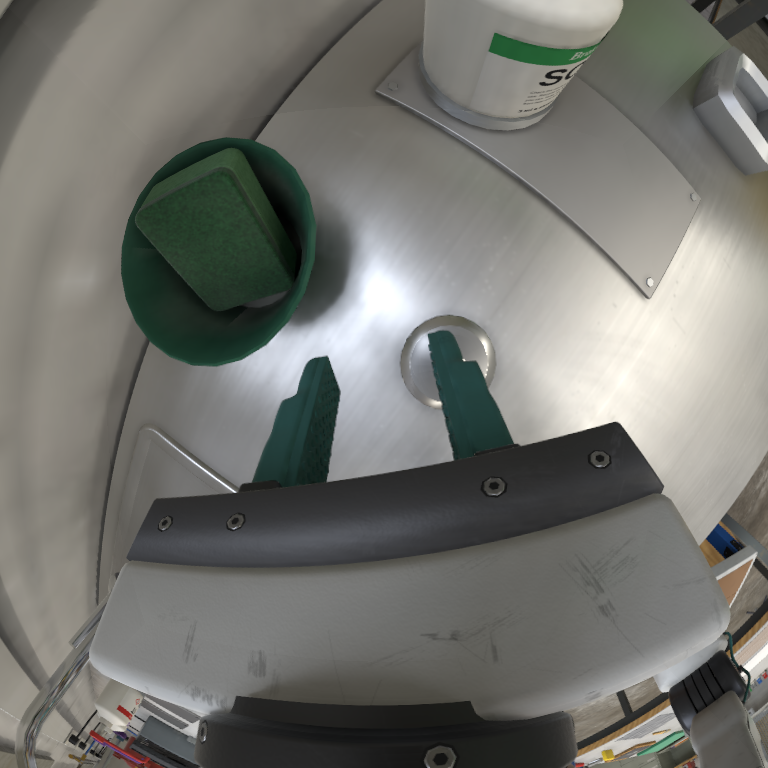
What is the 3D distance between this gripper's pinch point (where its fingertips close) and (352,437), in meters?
0.12

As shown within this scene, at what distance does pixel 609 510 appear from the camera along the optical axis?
0.152ft

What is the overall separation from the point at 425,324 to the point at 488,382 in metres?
0.06

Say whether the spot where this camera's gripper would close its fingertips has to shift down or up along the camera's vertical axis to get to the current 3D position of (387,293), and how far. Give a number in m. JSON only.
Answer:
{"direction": "up", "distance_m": 0.053}

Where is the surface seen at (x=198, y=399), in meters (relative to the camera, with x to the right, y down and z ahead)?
(-0.155, 0.013, 0.267)

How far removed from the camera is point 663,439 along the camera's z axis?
0.25 metres

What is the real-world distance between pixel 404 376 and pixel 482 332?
0.06 m

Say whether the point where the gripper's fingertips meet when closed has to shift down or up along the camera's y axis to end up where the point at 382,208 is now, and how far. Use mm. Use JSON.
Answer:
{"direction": "up", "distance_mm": 111}

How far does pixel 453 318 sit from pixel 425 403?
63 mm

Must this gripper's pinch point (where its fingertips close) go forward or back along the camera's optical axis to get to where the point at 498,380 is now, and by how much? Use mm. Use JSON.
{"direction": "forward", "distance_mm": 94}

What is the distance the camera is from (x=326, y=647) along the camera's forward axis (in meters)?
0.04

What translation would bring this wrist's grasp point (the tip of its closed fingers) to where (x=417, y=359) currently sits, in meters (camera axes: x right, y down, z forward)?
(0.024, -0.008, 0.087)

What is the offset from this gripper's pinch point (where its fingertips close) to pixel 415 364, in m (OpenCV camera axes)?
(0.022, -0.005, 0.088)

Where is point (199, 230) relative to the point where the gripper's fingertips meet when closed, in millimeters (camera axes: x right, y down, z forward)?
(-99, -74, 8)

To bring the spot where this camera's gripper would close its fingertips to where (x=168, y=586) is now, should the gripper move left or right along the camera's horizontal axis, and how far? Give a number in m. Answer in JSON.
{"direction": "left", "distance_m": 0.040}

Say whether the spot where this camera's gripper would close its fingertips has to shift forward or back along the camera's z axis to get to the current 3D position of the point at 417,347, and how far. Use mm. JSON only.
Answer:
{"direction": "forward", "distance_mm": 85}

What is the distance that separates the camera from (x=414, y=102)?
19.3 centimetres

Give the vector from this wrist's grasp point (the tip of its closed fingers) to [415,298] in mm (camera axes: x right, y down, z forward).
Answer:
(22, -50, 83)

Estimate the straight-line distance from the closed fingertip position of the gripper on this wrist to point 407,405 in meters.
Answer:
0.11

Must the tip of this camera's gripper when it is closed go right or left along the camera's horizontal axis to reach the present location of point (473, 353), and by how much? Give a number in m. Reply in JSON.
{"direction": "right", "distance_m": 0.062}
